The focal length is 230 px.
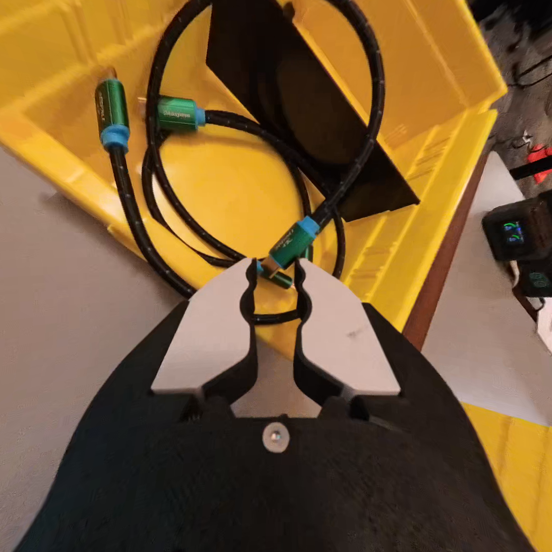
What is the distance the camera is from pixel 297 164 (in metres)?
0.212

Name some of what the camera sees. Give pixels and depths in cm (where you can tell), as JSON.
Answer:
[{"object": "green HDMI plug", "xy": [291, 243], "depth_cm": 13.3}, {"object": "black divider panel", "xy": [298, 104], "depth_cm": 17.3}, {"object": "yellow bin", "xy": [227, 215], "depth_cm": 19.0}, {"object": "black braided cable", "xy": [378, 90]}, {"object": "lit screen", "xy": [519, 236], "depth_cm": 31.3}]

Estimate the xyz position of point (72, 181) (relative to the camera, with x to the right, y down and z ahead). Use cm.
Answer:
(-9.6, -4.5, 11.0)

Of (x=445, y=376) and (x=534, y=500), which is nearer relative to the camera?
(x=534, y=500)

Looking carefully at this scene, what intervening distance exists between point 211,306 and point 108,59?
13.6 centimetres

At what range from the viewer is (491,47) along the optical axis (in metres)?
1.994

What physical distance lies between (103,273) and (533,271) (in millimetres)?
531

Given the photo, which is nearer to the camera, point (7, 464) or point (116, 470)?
point (116, 470)

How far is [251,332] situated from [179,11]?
18.3 centimetres

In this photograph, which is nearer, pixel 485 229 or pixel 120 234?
pixel 120 234

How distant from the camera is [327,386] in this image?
2.67 inches

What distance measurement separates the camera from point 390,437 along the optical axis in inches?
1.98

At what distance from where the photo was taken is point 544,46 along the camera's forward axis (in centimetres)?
238.6

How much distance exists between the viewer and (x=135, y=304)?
161 millimetres

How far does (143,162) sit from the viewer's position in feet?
0.526

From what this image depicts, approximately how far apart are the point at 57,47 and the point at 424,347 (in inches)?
14.09

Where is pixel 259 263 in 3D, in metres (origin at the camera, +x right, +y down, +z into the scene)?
(-0.011, -0.008, 0.150)

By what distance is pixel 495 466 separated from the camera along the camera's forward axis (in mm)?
222
